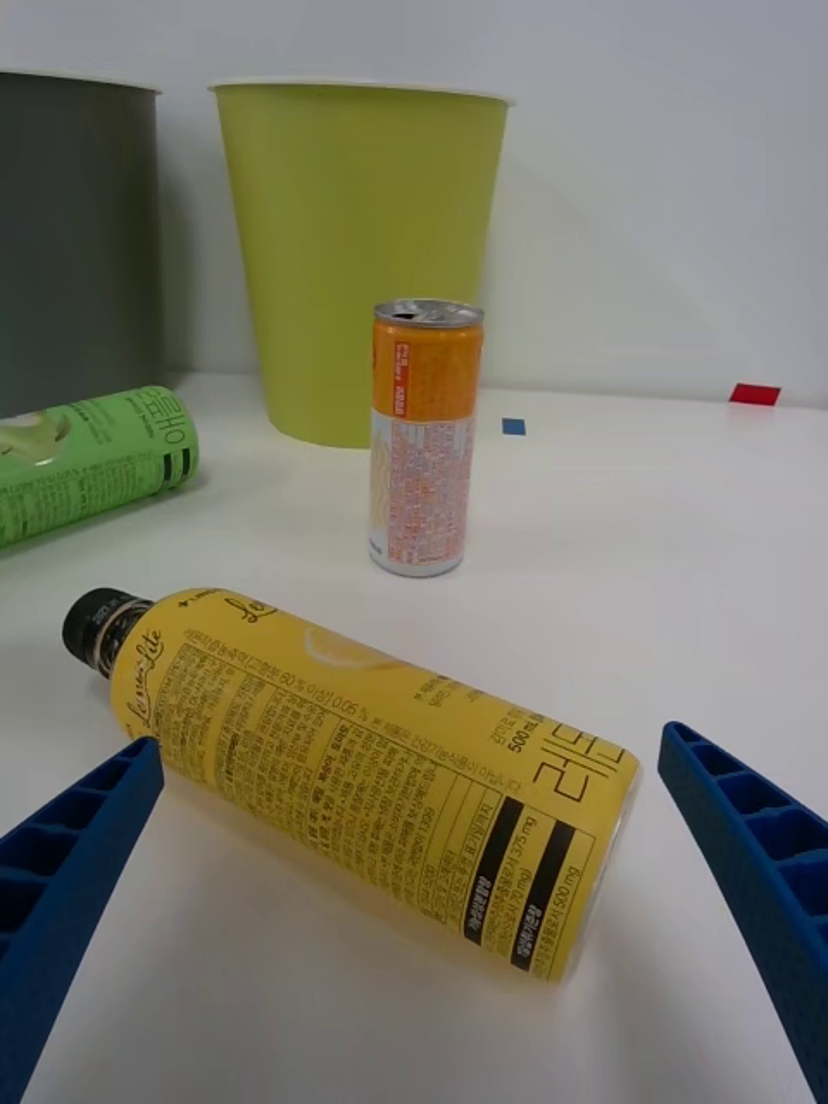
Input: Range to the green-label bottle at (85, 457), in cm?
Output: Somewhere near 36.7 cm.
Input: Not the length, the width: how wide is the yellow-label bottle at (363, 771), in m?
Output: 0.059 m, roughly.
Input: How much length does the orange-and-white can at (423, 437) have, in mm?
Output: around 138 mm
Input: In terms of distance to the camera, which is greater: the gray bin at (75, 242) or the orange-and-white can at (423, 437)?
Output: The gray bin, by depth.
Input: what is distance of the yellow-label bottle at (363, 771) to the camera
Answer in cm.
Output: Estimated at 18.0 cm.
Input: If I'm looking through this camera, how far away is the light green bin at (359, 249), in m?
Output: The light green bin at (359, 249) sits about 0.427 m away.
